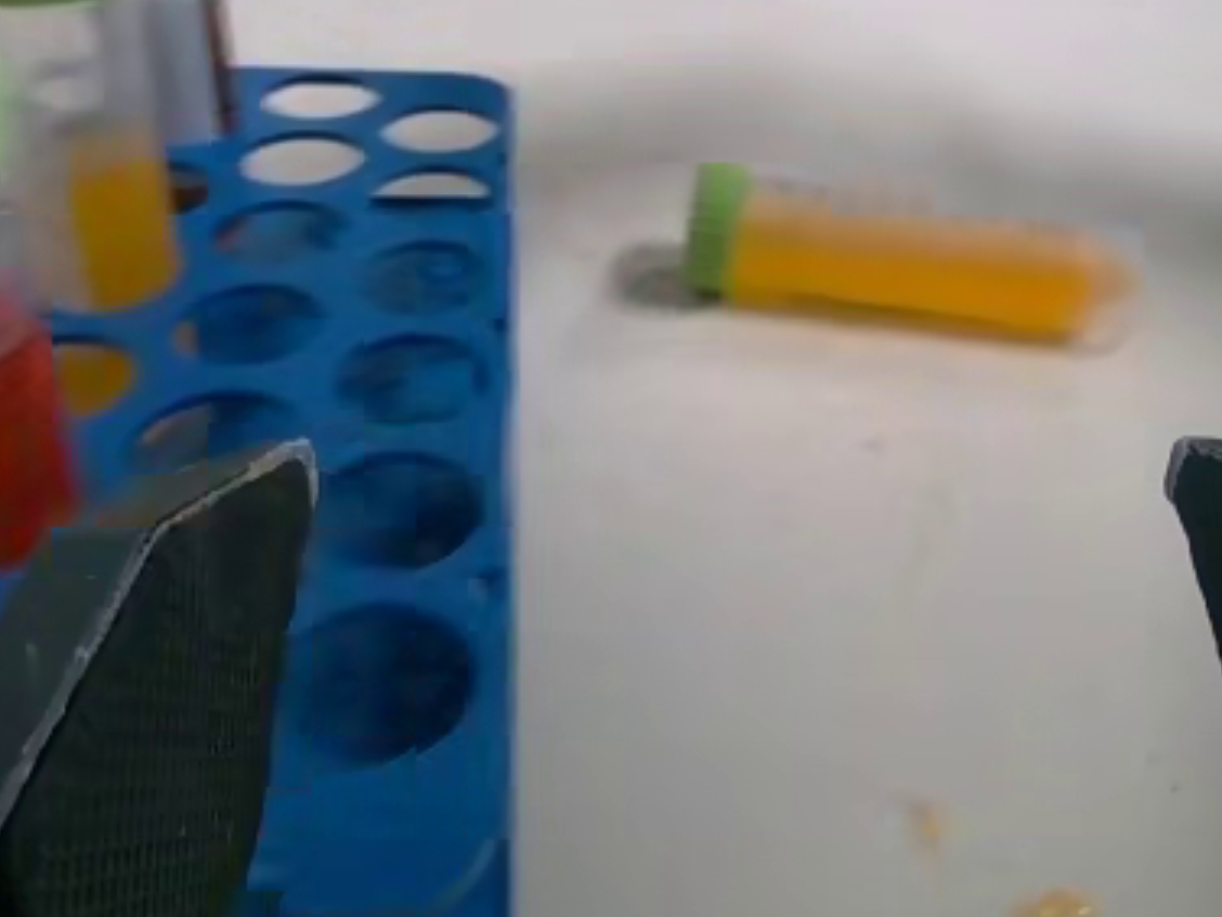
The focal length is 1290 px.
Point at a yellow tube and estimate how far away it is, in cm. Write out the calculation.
Position in the image: (771, 242)
Edge pixels: (691, 226), (1106, 307)
Span in pixels = √((1106 - 691)² + (307 - 226)²) = 423 px
True span ≈ 10.8 cm
Depth = focal length × true span / span in pixels = 1290 × 10.8 / 423 = 32.9 cm
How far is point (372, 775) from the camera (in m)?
0.166
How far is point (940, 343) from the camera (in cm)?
31.8
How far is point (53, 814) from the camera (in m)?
0.062
